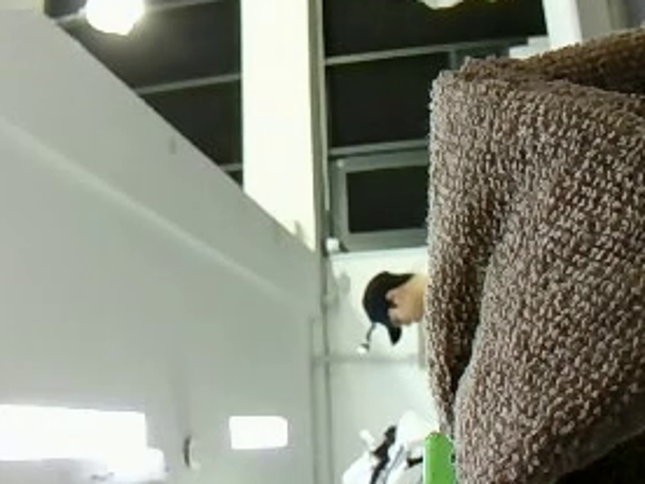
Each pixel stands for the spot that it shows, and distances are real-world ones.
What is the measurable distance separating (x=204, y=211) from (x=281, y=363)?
4.746 feet

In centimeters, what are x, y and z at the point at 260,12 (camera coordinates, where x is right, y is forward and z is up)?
(-52.7, 708.2, 195.1)

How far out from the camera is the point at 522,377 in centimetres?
11.0

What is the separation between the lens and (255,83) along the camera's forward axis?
22.673 feet

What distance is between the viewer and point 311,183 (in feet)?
21.72

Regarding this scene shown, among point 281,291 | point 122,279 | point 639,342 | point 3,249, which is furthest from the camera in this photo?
point 281,291

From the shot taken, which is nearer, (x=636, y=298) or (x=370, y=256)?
(x=636, y=298)

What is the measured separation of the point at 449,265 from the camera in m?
0.13

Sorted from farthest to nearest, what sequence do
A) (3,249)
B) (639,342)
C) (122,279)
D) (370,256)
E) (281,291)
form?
(370,256)
(281,291)
(122,279)
(3,249)
(639,342)

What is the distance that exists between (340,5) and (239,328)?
3570 mm

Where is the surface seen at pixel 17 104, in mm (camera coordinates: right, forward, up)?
(-1045, 2775, 472)

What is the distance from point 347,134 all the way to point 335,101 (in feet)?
1.02

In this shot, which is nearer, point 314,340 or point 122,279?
point 122,279

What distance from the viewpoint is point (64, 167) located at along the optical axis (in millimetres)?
3061

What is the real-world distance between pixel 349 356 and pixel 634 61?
6203mm

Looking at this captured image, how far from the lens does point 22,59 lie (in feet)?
9.27

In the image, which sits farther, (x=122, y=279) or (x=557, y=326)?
(x=122, y=279)

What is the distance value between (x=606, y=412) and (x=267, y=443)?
16.410 ft

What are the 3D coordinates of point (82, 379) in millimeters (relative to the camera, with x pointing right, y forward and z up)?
(-877, 3016, -506)

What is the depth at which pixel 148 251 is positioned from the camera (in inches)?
146.34

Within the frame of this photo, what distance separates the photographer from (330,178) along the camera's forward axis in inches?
270.97

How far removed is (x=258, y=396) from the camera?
192.42 inches

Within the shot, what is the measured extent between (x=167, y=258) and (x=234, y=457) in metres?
1.18
